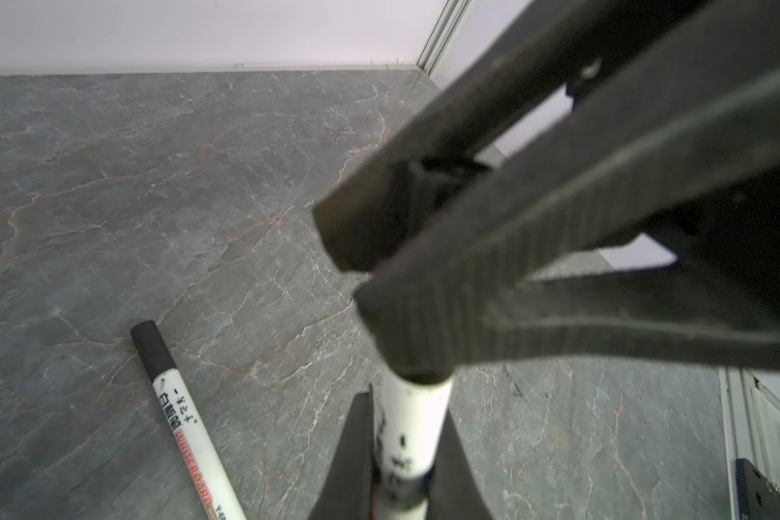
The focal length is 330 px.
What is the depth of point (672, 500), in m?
0.32
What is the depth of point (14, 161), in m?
0.23
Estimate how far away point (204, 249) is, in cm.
25.2
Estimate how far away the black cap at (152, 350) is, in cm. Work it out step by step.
True size ≈ 3.2 cm
Edges: (139, 324), (163, 372)
Size in the image = √((163 − 139)² + (372 − 324)²) = 54 px
Distance from the camera = focal length × true size / size in the image = 330 × 3.2 / 54 = 19.6 cm
